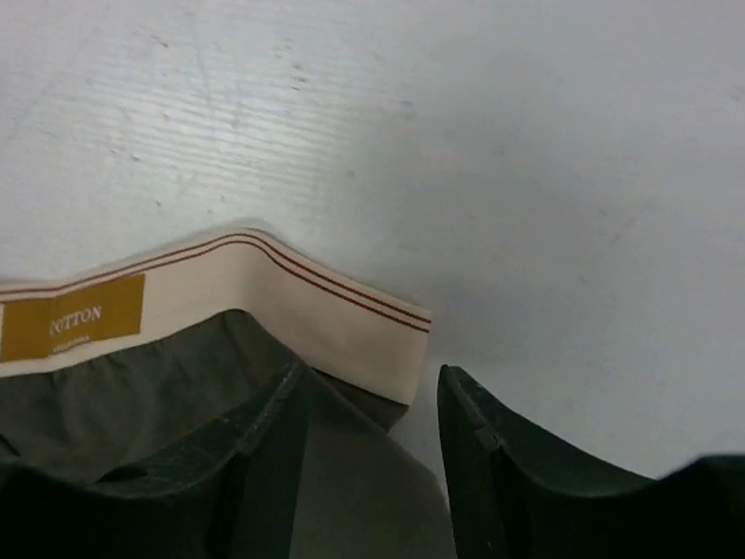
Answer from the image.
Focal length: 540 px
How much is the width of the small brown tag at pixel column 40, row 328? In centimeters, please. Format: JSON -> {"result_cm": 1.8}
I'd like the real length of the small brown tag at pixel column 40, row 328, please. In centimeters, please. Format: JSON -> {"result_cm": 5.0}
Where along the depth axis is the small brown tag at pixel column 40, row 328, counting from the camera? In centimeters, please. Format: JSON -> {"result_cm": 18.7}
